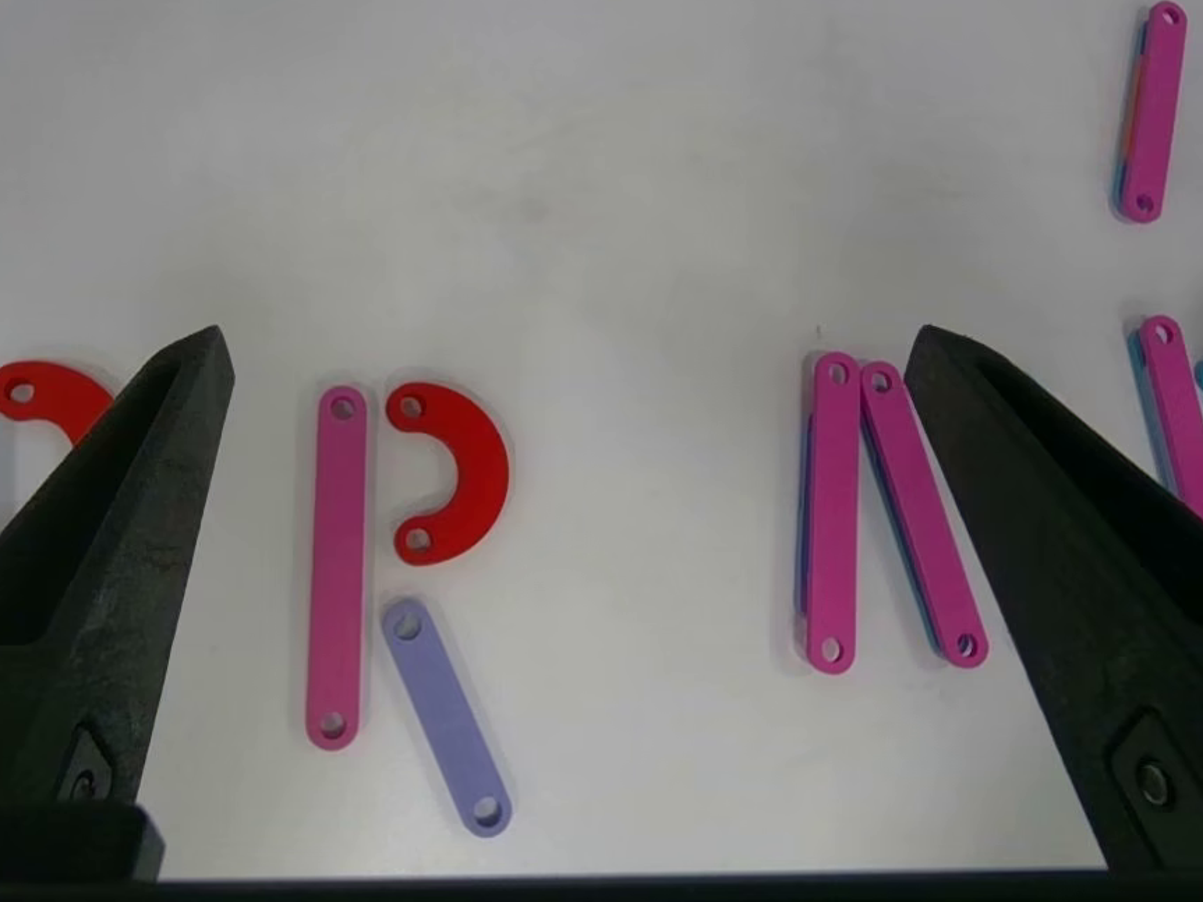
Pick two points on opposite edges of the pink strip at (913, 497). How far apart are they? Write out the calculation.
Real span ≈ 13.0 cm
Endpoints: (870, 364), (968, 667)
Span in pixels = √((968 - 870)² + (667 - 364)²) = 318 px
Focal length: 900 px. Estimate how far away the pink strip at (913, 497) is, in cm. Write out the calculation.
Distance = focal length · real span / span in pixels = 900 · 13.0 / 318 = 36.8 cm
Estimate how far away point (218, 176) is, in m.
0.354
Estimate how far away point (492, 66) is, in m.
0.390
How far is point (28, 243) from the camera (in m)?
0.333
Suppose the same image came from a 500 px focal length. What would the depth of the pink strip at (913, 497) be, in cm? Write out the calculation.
Distance = focal length · real span / span in pixels = 500 · 13.0 / 318 = 20.4 cm
